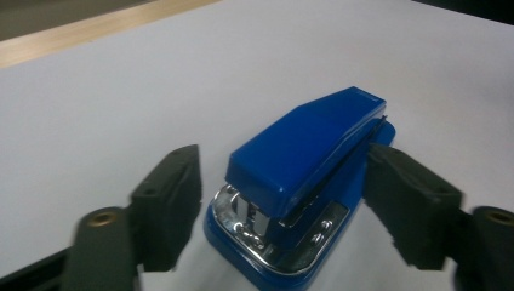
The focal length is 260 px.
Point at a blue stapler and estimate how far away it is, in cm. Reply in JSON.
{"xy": [283, 207], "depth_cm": 8.4}
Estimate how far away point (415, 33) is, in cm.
31.2
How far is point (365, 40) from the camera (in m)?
0.288
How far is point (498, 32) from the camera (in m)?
0.335
